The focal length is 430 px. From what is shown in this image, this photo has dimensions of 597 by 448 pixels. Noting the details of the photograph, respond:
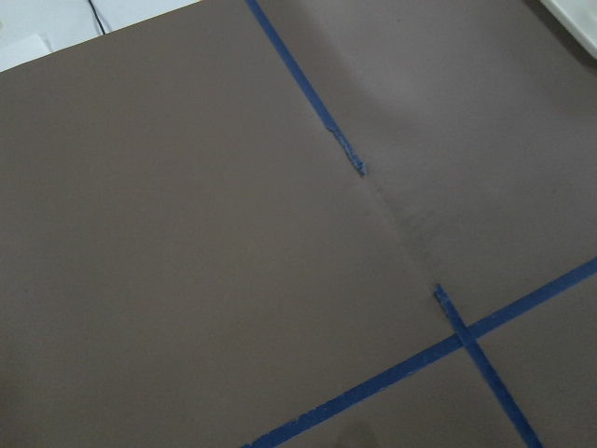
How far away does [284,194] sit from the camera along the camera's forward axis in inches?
14.06

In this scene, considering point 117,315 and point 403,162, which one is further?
point 403,162

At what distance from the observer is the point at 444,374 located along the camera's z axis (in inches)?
11.92

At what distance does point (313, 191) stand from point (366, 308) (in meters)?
0.10

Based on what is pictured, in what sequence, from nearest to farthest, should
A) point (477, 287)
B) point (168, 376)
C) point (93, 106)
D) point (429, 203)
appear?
point (168, 376) → point (477, 287) → point (429, 203) → point (93, 106)

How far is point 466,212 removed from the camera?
1.149 feet

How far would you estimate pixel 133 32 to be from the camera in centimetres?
42.5

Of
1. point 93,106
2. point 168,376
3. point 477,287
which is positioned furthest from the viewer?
point 93,106

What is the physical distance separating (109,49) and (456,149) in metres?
0.34

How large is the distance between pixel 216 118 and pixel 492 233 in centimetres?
25.2

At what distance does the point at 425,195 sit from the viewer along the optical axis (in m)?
0.36

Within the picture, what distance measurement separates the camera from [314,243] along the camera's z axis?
34.1 cm

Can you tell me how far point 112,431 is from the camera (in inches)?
11.40

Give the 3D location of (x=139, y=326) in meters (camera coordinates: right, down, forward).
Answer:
(-0.117, 0.073, 0.317)

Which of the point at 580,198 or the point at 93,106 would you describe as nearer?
the point at 580,198

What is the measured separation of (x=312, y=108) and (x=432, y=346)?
0.22 m

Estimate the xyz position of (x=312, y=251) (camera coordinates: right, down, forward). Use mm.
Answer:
(11, 20, 338)

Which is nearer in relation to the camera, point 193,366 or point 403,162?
point 193,366

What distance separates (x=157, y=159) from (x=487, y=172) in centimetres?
27.9

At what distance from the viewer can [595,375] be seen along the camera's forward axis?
11.87 inches

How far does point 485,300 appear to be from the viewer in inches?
12.71

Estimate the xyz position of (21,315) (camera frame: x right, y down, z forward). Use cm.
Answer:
(-20.5, 6.6, 32.0)

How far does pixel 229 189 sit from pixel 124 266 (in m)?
0.10
